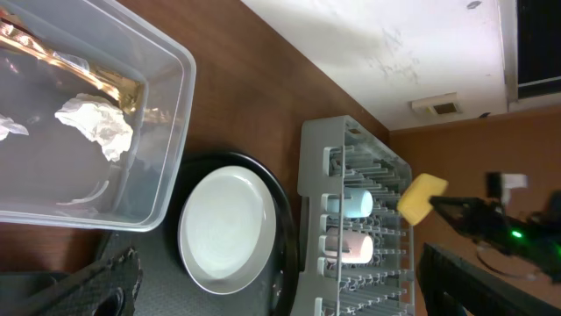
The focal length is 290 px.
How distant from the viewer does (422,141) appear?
1.040 metres

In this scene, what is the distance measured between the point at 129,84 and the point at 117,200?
13.1cm

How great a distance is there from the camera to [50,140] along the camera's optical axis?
0.276 m

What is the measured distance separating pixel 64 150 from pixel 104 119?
0.049 m

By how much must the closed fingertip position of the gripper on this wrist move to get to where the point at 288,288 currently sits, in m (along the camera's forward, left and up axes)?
(0.436, -0.015, -0.208)

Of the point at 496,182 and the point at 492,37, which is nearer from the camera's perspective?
the point at 496,182

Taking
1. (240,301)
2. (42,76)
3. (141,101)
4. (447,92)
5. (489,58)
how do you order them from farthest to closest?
(447,92), (489,58), (240,301), (141,101), (42,76)

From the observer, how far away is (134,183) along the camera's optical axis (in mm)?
309

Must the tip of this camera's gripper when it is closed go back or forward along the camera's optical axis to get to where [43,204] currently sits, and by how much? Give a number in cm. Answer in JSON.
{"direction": "forward", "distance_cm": 17.6}

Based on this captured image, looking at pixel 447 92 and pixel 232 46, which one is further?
pixel 447 92

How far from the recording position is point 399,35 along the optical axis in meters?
0.589

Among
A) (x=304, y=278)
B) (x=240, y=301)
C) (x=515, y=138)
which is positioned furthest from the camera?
(x=515, y=138)

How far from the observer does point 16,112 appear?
10.12 inches

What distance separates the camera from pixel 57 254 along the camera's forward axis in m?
0.281

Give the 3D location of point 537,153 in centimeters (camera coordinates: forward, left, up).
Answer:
(82.9, -75.6, 1.6)

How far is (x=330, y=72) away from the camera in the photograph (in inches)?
29.23

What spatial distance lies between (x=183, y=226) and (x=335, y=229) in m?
0.288

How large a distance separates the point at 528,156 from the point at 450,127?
0.766 ft

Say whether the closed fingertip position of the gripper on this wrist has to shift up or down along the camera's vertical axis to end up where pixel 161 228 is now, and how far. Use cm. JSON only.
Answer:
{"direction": "down", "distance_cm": 5.6}

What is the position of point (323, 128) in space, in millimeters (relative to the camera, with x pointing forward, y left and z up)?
(607, -89, 64)

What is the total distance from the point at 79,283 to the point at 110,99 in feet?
0.943

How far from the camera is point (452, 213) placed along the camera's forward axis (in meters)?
0.519

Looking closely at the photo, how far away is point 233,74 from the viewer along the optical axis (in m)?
0.493

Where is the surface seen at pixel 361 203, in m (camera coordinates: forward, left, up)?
(0.593, -0.168, -0.093)

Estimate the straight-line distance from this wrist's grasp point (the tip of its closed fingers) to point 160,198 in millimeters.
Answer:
201

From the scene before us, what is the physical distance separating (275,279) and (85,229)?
33.0cm

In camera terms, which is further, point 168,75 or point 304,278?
point 304,278
